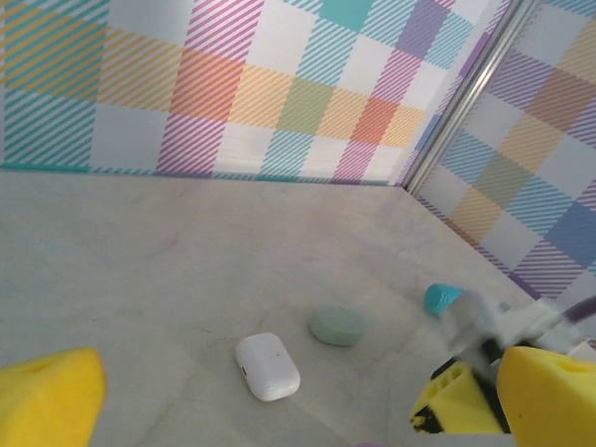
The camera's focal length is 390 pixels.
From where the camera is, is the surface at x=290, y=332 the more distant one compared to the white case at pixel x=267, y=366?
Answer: yes
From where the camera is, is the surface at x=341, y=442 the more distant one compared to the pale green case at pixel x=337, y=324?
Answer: no
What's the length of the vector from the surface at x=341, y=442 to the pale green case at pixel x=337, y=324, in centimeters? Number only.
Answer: 11.7
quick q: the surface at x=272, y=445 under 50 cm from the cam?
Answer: yes
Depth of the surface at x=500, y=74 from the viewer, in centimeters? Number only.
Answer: 78.5
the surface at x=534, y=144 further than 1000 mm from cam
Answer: no
